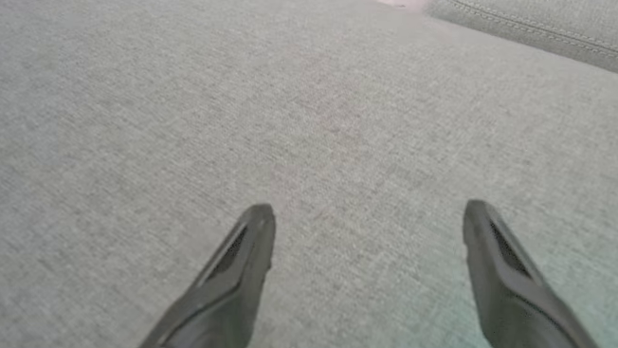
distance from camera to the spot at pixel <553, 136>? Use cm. Close to 17.2 cm.
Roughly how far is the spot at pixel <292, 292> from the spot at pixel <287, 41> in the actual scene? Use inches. It comes to 5.8 in.
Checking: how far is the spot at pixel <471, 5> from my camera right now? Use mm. I'd estimate 442 mm.
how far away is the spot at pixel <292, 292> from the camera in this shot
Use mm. Close to 117 mm.
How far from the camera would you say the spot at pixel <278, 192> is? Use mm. Approximately 144 mm.
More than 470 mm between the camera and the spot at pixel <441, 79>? No
